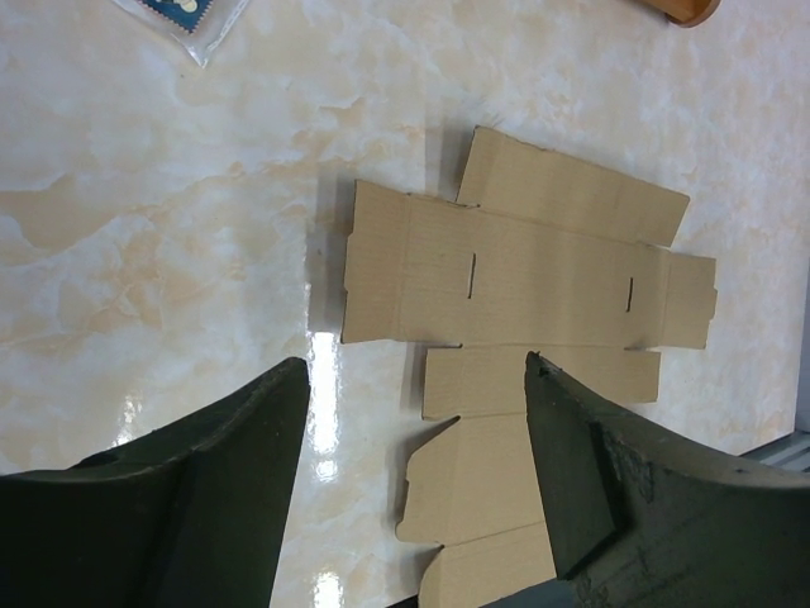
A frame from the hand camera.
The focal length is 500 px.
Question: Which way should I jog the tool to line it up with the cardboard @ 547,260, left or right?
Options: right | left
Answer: right

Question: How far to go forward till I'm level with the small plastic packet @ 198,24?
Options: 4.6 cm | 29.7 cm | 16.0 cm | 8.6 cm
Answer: 16.0 cm

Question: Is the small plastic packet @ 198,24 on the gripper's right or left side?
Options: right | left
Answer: left

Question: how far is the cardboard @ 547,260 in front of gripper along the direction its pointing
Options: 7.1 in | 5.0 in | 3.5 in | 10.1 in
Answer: 7.1 in

